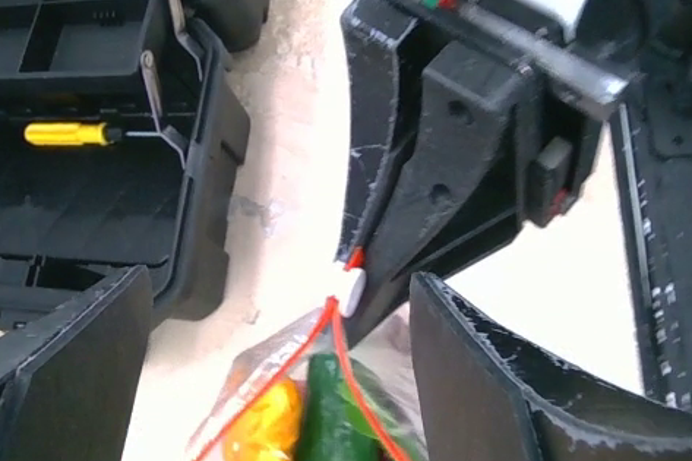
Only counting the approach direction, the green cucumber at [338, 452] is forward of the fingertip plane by 0.036 metres.
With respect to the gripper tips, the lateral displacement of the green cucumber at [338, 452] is 0.023 metres right.
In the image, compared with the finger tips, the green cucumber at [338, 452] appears lower.
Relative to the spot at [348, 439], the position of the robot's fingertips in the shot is higher.
